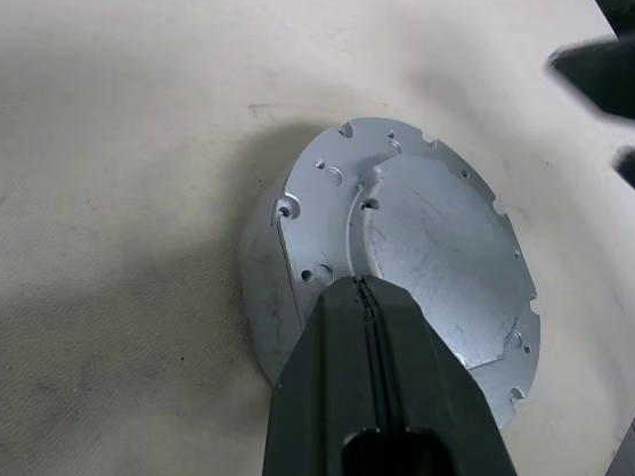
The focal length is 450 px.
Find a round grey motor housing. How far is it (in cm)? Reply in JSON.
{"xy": [377, 200], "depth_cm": 11.6}
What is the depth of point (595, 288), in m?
0.236
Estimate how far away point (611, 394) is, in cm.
21.2
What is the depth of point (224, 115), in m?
0.143
